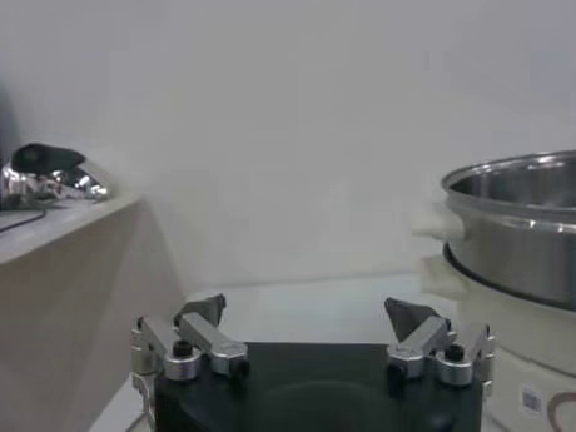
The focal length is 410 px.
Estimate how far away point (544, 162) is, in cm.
49.3
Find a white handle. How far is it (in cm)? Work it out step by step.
Pixel: (437, 223)
Edges: (412, 221), (462, 221)
Apparent size = 462 - 412 = 50 px
Physical size ~ 4.5 cm
Distance from the camera = focal length * physical size / apparent size = 410 * 4.5 / 50 = 36.9 cm
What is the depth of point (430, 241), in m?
0.741
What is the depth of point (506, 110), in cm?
68.6
